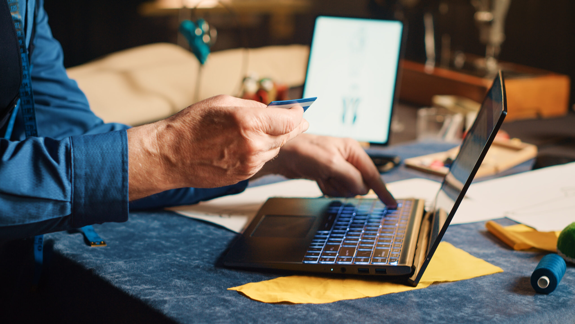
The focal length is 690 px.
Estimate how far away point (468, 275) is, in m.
0.761
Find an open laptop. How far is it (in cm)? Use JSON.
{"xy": [366, 219], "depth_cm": 87.4}
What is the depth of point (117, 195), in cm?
71.0
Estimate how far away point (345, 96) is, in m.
1.245
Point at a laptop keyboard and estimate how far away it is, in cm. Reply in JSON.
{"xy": [360, 233], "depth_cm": 82.0}
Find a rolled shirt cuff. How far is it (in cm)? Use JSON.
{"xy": [99, 178], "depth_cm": 70.2}
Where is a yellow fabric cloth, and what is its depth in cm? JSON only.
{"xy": [361, 288], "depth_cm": 72.8}
